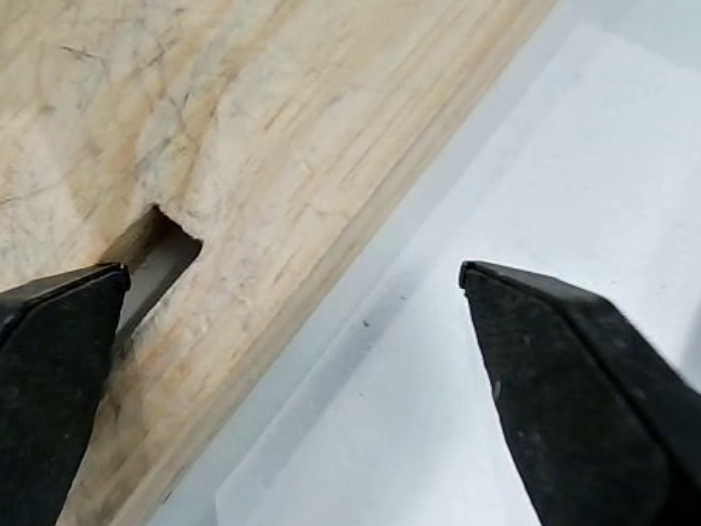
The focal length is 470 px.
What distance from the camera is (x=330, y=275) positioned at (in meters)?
0.101

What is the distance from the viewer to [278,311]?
0.299 feet

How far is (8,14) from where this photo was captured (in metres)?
0.103

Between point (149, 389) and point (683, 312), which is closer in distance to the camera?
point (149, 389)

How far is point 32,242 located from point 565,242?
4.96 inches

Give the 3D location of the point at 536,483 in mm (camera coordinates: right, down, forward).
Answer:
(29, 34, 79)

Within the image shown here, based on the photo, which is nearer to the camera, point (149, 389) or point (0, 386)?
point (0, 386)

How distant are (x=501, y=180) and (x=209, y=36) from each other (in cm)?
8.2

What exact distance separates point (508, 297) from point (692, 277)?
0.237ft

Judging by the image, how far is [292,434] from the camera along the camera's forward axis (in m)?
0.113

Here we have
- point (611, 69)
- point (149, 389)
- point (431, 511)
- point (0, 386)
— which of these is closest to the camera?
point (0, 386)

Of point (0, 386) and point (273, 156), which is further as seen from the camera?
point (273, 156)

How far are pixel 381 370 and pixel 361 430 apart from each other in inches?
0.57

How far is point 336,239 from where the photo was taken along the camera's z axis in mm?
95

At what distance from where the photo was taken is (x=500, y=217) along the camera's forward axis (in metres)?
0.128

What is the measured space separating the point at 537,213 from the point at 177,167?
0.092 meters

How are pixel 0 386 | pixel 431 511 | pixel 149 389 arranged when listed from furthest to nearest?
pixel 431 511
pixel 149 389
pixel 0 386

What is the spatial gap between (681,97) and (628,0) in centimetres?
3.2

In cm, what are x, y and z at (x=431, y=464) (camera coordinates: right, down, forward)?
(1.8, 4.6, 11.3)

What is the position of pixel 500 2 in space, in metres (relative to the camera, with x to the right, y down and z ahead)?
(0.034, -0.060, 0.111)

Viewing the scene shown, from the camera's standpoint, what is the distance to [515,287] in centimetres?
8.2

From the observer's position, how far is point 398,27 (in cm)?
10.8

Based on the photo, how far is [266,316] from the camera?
9.0 cm
